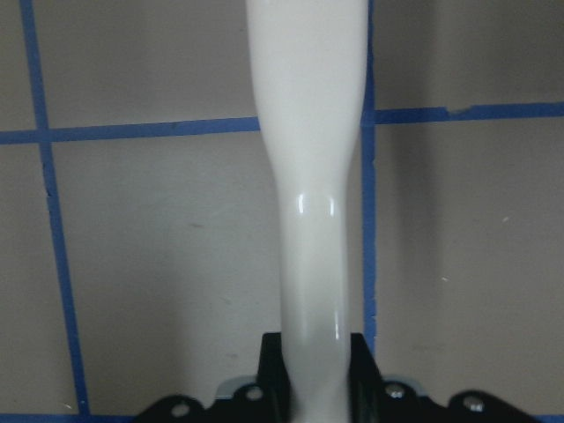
Let me know the depth of the spot at pixel column 414, row 25. Use m. Round it. Use a full sentence.
Answer:
The spot at pixel column 414, row 25 sits 0.28 metres from the camera.
Let me know the depth of the spot at pixel column 423, row 401. Use m. Round it. Use a full sentence.
Answer:
The spot at pixel column 423, row 401 sits 0.11 metres from the camera.
Let me know the depth of the spot at pixel column 31, row 211. Use m. Round it. Use a full sentence.
Answer:
The spot at pixel column 31, row 211 sits 0.32 metres from the camera.
